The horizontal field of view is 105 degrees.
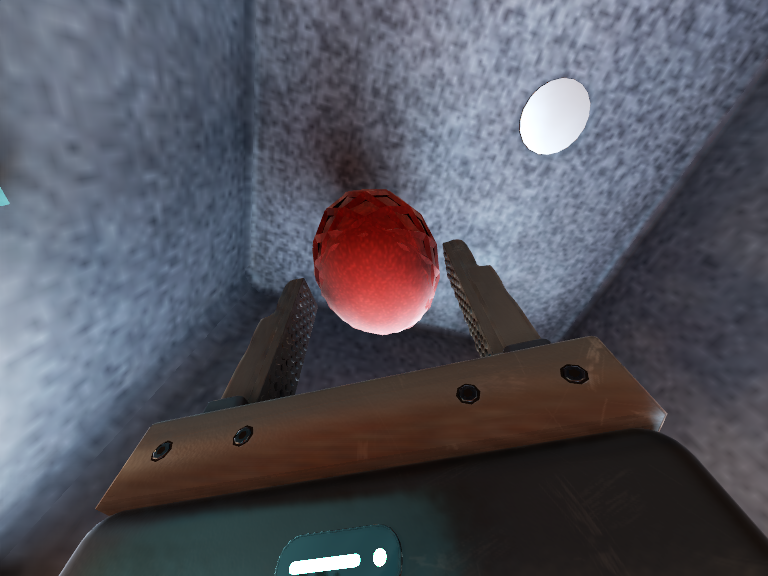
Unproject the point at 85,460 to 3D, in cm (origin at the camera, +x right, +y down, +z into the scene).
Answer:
(-16.0, 9.2, 15.8)

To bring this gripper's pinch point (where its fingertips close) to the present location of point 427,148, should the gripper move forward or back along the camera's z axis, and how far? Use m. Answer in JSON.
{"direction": "forward", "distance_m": 0.079}

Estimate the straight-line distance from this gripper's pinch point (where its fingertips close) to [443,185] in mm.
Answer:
134

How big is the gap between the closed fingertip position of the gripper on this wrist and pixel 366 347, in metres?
0.14

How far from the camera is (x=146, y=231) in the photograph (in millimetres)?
162

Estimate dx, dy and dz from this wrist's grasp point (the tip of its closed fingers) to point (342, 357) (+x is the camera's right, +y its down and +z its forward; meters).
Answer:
(-0.033, 0.068, 0.110)

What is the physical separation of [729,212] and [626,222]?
0.198 ft

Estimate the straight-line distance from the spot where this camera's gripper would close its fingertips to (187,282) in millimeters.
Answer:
145

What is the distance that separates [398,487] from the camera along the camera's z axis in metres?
0.05

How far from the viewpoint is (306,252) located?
0.926ft

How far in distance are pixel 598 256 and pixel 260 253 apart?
32.0 centimetres

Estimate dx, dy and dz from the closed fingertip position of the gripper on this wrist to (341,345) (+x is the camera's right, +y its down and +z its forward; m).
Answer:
(-0.036, 0.060, 0.120)

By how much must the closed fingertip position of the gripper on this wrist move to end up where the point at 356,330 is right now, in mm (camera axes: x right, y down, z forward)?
(-23, 49, 140)

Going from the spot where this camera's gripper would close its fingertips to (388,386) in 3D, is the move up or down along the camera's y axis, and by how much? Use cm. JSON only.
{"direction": "down", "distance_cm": 2.8}

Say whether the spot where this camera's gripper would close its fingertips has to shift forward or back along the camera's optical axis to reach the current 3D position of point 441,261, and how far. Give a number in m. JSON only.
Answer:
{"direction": "forward", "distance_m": 0.129}

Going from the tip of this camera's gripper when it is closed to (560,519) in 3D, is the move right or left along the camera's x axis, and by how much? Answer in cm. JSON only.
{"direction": "right", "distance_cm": 2.8}

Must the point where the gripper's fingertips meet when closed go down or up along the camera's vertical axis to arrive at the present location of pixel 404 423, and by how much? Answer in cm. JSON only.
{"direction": "down", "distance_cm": 3.3}

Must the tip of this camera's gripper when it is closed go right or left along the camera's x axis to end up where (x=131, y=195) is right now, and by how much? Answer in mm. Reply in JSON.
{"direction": "left", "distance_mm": 122}

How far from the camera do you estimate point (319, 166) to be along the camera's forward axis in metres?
0.24

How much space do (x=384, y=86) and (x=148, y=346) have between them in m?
0.24
